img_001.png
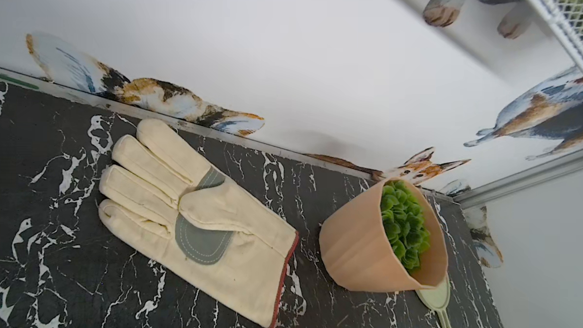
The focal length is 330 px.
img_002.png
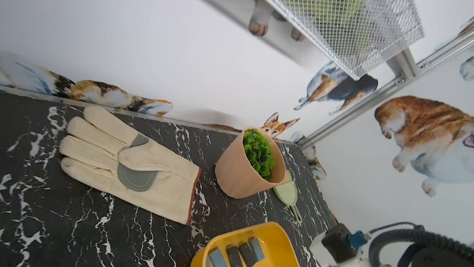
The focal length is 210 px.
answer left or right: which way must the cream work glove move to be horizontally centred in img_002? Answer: right
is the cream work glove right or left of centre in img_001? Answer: left
